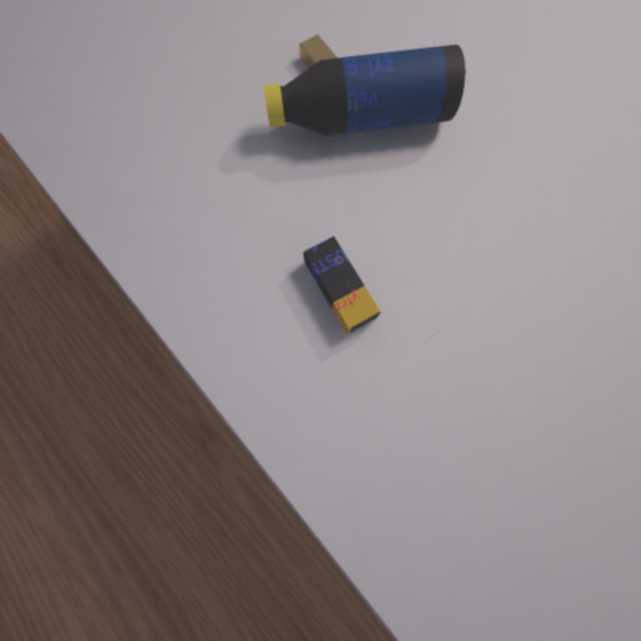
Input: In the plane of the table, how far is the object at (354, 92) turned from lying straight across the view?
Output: Around 8 degrees
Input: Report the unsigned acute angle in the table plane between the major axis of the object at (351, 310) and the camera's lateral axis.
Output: Around 61 degrees
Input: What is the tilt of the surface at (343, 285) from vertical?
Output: Around 90 degrees
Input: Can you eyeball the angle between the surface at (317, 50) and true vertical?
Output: Around 90 degrees
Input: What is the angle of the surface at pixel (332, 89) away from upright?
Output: Around 57 degrees
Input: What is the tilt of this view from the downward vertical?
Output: Around 13 degrees
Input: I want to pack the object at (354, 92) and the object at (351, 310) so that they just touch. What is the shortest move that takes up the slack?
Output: Around 9 centimetres
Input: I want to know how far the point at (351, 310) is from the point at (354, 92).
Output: Around 17 centimetres
